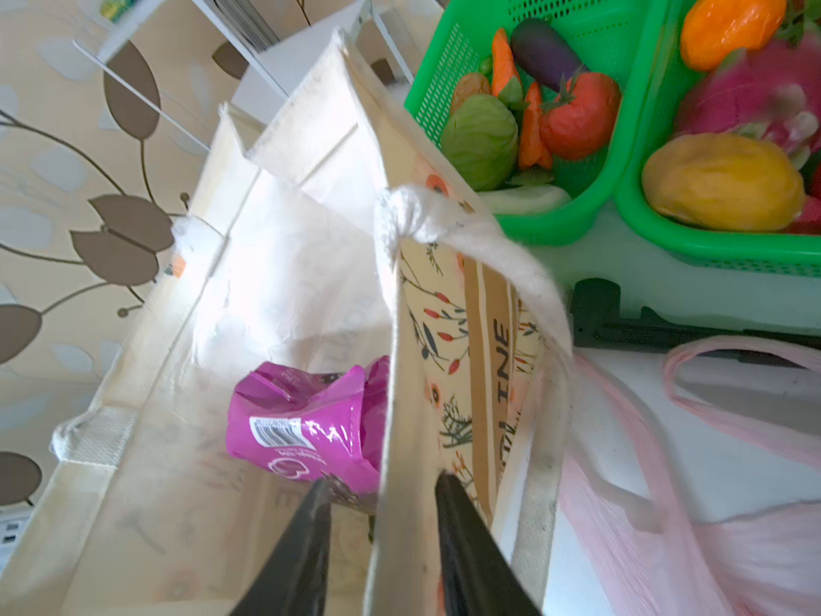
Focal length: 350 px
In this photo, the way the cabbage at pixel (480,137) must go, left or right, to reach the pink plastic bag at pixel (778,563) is right.
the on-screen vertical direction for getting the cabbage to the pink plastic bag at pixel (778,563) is down
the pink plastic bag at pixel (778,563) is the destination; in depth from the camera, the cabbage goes closer
